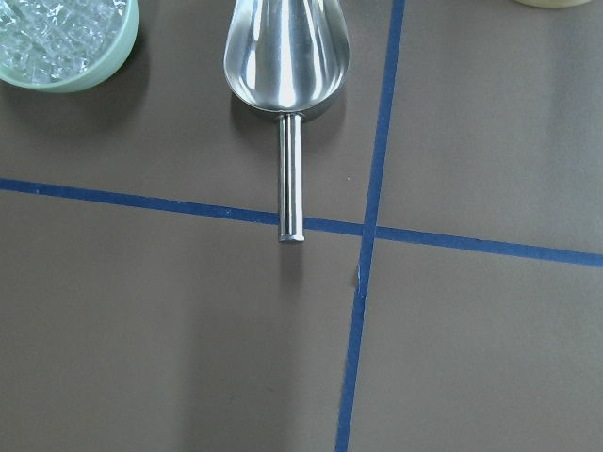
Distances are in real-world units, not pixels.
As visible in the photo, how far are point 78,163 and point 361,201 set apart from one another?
0.24m

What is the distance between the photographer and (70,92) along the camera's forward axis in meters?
0.35

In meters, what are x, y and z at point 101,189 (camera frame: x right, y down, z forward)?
(-0.173, -0.030, 0.373)

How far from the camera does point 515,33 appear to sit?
361 millimetres

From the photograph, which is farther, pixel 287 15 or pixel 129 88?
pixel 129 88

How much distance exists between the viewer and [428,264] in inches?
13.85

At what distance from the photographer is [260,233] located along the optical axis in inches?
14.27

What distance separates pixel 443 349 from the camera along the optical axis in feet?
1.14

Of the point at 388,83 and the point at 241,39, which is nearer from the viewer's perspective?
the point at 241,39

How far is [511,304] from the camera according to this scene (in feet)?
1.13

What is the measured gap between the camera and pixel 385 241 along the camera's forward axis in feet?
1.17

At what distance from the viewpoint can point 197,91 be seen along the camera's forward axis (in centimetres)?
37.4

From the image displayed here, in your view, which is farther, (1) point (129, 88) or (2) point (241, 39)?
(1) point (129, 88)

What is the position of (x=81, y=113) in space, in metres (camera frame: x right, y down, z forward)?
(-0.193, -0.097, 0.379)

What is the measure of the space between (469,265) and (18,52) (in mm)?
399

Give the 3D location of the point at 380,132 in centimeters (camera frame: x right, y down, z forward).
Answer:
(6.4, -7.7, 36.2)

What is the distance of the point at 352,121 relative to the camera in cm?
36.4

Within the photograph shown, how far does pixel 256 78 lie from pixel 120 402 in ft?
0.94

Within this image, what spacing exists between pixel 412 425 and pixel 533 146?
0.800 feet

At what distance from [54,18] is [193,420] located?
1.134ft

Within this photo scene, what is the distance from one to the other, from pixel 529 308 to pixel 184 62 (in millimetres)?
351
